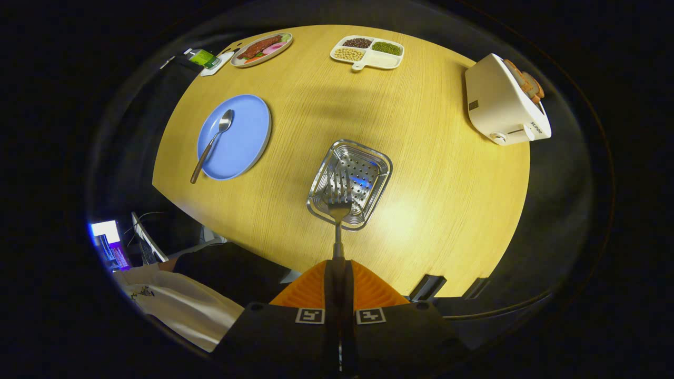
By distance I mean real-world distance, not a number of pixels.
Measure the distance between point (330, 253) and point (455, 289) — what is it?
0.983ft

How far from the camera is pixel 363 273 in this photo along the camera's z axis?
0.115 meters

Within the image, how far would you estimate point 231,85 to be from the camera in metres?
0.299

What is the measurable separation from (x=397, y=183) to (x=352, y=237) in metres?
0.127

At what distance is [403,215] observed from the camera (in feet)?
0.893

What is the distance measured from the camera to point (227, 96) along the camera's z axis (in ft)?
0.991

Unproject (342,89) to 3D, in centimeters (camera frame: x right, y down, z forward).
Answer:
(0.1, -23.8, 27.3)

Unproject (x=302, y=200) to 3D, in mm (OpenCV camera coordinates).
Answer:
(-68, 7, 295)

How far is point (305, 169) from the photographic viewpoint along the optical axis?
291 millimetres

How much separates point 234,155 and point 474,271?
0.597 m

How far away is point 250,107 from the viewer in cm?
28.4

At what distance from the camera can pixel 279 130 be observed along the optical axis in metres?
0.293

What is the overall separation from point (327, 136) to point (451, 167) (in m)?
0.228

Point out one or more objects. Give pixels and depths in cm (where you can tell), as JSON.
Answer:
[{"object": "fork", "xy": [338, 210]}, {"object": "wire cutlery holder", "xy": [368, 168]}, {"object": "blue plate", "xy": [247, 137], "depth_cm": 29.5}, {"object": "spoon", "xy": [211, 143], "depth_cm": 28.8}, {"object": "desk", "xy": [432, 210], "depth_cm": 26.6}]

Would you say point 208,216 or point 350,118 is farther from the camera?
point 208,216

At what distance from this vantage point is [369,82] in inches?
10.43

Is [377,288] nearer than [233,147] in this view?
Yes

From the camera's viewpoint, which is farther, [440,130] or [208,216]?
[208,216]
